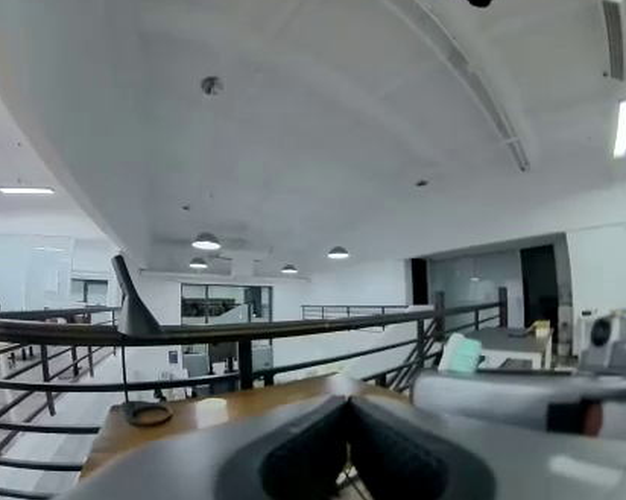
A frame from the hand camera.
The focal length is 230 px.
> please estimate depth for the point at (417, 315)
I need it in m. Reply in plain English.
It's about 1.62 metres away.
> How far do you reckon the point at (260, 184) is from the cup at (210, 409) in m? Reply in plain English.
About 4.42 metres, straight-line.
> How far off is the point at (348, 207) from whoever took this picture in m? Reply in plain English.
Close to 5.51 metres.
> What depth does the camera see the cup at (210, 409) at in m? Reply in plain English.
It's roughly 0.50 metres from the lens.
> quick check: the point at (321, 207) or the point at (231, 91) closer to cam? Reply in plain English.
It looks like the point at (231, 91) is nearer.
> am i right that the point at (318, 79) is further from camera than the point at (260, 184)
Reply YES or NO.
NO
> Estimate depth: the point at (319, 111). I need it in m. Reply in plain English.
2.85 metres from the camera.
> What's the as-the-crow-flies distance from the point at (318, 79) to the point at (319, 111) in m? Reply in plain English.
Best guess: 0.50 metres.
